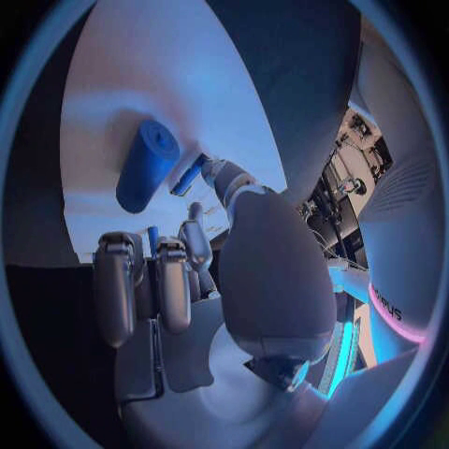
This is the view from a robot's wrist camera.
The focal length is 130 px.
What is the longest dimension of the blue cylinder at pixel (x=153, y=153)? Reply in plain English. around 2.5 inches
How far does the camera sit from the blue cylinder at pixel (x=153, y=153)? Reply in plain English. Around 2.6 inches.
